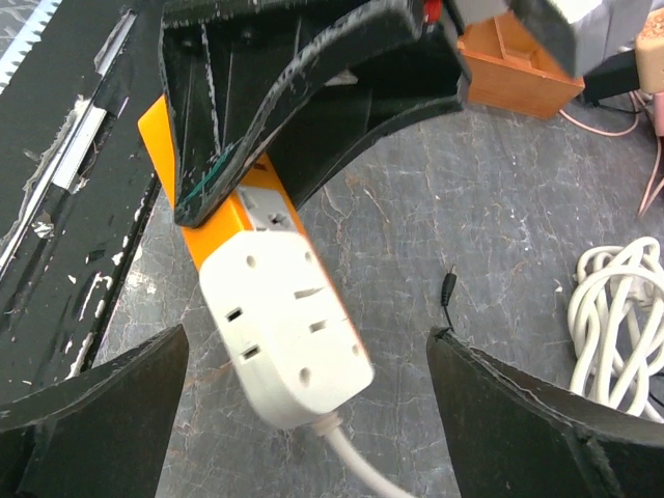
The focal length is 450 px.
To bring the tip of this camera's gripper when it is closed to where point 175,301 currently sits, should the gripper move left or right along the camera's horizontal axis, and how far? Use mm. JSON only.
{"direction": "left", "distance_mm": 84}

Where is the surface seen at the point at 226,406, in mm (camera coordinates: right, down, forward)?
(-63, 93, 262)

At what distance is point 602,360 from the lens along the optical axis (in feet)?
1.082

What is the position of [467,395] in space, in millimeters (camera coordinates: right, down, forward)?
(20, 22, 69)

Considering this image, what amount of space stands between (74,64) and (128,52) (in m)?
0.039

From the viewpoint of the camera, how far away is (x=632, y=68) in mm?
478

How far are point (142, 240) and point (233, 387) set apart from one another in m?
0.109

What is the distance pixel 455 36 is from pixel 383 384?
13.7cm

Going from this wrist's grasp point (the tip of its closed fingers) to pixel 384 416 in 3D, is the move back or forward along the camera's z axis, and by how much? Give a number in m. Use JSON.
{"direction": "back", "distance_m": 0.038}

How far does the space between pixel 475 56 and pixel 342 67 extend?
0.958ft

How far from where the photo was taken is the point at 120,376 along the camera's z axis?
7.7cm

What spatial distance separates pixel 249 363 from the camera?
5.38 inches

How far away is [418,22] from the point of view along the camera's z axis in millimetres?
133

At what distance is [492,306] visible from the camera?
35.4 centimetres

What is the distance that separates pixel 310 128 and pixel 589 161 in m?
0.355

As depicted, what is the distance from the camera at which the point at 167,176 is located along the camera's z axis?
0.612 feet

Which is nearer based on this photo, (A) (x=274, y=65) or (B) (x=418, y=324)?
(A) (x=274, y=65)

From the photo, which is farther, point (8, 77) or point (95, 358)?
point (8, 77)

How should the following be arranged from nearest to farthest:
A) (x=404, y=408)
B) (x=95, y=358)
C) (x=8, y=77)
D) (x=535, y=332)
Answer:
(x=404, y=408) < (x=95, y=358) < (x=8, y=77) < (x=535, y=332)

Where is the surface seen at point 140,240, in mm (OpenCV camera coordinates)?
(-122, -6, 276)

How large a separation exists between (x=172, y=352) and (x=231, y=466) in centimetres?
19.4

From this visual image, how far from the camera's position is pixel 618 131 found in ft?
1.588

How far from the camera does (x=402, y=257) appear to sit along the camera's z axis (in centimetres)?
34.0

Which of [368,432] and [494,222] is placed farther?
[494,222]

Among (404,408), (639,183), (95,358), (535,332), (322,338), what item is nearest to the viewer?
(404,408)

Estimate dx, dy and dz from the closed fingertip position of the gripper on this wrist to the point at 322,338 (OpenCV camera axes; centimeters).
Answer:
(0.9, 1.3, 0.1)

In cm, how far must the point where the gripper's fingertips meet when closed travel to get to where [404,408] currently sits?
6.5
